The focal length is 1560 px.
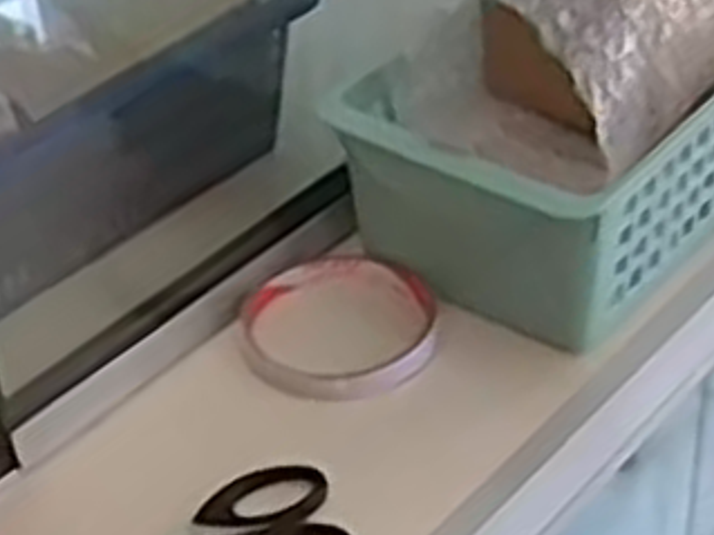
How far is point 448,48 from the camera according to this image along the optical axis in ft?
2.218

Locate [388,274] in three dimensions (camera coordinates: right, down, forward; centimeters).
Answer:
(1.4, 0.3, 68.0)

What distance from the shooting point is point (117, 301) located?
0.659m

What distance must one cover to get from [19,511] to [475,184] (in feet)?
0.677

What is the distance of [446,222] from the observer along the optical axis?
62.6cm

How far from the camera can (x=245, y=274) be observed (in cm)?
67.1

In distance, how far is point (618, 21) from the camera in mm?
590

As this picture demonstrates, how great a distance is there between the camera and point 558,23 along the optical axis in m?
0.574

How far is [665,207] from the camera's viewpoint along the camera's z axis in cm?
64.2

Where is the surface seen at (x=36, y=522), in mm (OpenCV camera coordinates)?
(-115, 93, 582)

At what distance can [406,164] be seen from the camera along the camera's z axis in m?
0.611

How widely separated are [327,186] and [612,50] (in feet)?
0.486

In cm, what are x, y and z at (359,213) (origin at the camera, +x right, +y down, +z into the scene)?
(0.2, -2.3, 67.8)

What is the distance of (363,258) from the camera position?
687mm

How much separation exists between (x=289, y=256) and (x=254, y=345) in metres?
0.056
